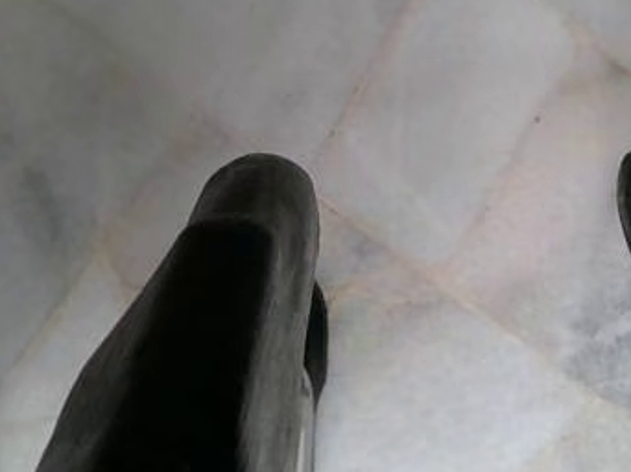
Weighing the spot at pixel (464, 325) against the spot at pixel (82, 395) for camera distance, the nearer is the spot at pixel (82, 395).
